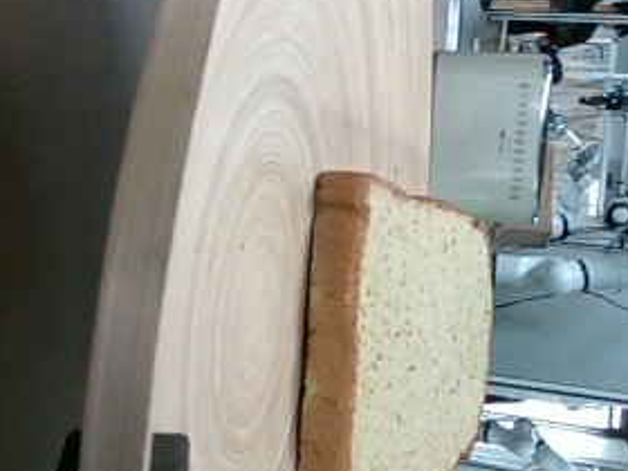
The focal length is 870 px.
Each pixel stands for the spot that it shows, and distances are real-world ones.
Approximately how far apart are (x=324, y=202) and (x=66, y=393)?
100 millimetres

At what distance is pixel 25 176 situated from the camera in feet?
0.721

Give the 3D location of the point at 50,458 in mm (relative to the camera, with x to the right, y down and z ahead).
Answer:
(-77, 66, 253)

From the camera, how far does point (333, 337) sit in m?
0.285

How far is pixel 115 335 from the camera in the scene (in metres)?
0.103

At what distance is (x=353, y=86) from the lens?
0.949ft

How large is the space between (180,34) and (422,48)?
0.237 meters

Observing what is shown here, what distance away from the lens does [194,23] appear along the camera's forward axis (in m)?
0.114

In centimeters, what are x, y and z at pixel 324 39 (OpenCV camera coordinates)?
(0.3, -5.8, 25.5)

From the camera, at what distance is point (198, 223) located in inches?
7.51

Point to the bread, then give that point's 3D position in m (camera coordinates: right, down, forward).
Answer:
(398, 346), at (0.028, 0.038, 0.312)

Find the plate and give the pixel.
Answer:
[283,59]

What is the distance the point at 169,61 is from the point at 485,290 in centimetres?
29.5

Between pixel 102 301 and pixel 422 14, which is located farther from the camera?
pixel 422 14

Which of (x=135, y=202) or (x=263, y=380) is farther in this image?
(x=263, y=380)

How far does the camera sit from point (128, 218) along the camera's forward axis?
104 millimetres

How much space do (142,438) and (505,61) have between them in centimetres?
122.2

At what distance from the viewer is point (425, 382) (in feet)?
1.103

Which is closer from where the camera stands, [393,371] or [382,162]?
[393,371]
